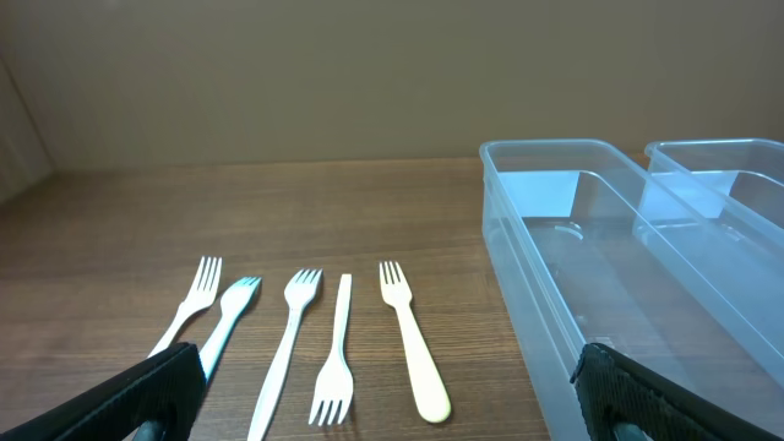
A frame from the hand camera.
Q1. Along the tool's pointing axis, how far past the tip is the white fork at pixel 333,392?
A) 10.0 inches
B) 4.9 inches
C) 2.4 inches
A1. B)

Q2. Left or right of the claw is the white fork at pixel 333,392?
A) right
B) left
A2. B)

